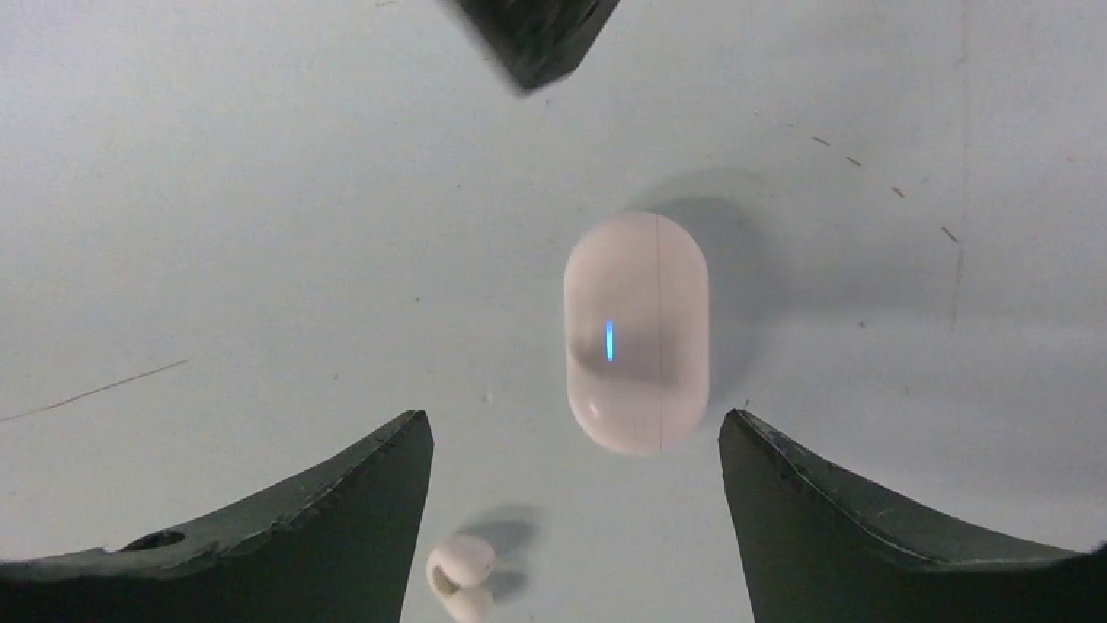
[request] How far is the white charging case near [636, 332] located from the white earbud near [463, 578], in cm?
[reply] ~9.2 centimetres
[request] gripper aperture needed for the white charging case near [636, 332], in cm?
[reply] ~4.3 centimetres
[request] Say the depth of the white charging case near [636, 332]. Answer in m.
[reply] ~0.187 metres
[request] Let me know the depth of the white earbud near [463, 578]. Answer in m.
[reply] ~0.192 metres
